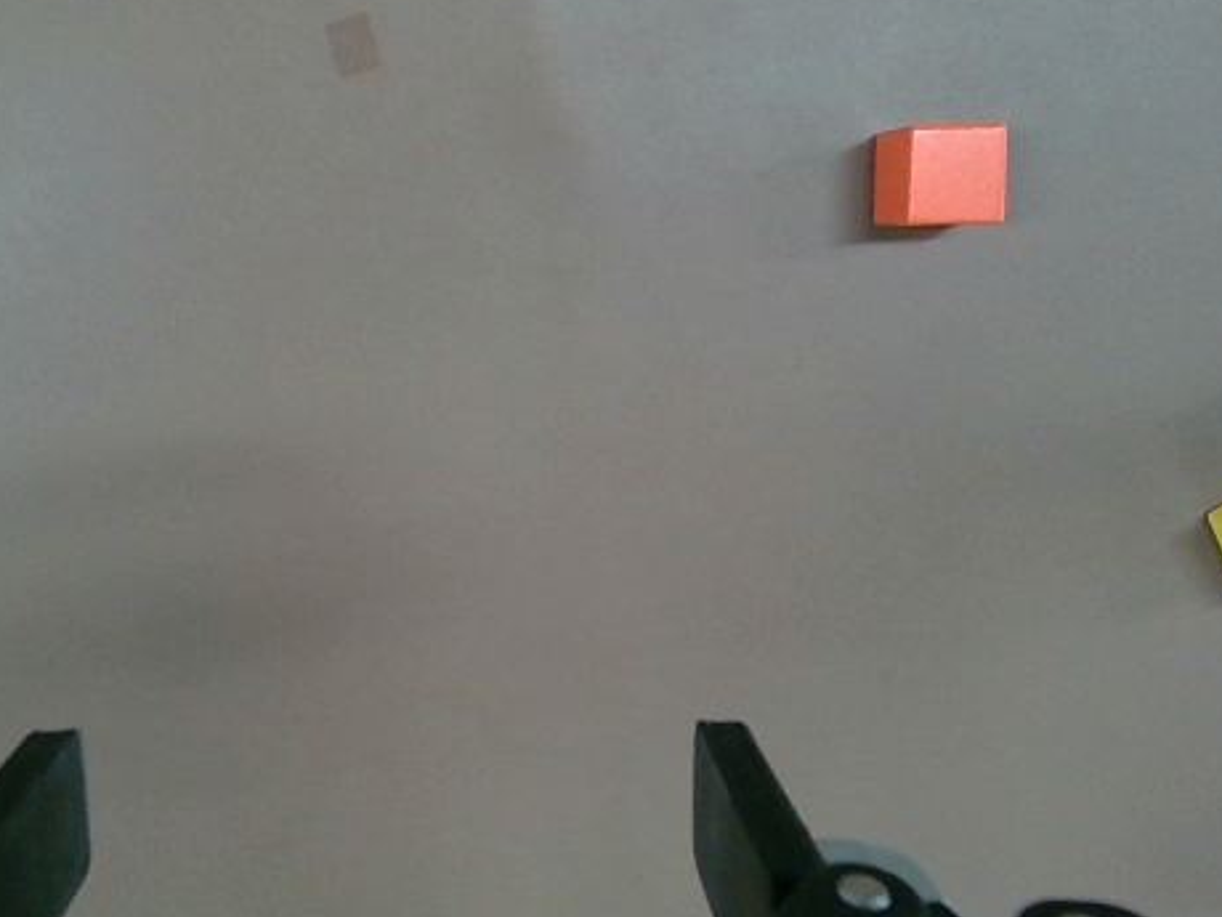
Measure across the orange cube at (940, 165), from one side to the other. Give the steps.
Physical size ~ 4.9 cm
Edges: (940, 126), (940, 224)
Apparent size = 224 - 126 = 98 px
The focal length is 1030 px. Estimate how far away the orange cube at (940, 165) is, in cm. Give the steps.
Distance from the camera = focal length * physical size / apparent size = 1030 * 4.9 / 98 = 51.5 cm
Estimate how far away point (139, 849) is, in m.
0.613
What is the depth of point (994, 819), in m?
0.601
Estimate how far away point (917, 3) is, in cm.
54.3
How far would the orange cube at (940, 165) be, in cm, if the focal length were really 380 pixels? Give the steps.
Distance from the camera = focal length * physical size / apparent size = 380 * 4.9 / 98 = 19.0 cm
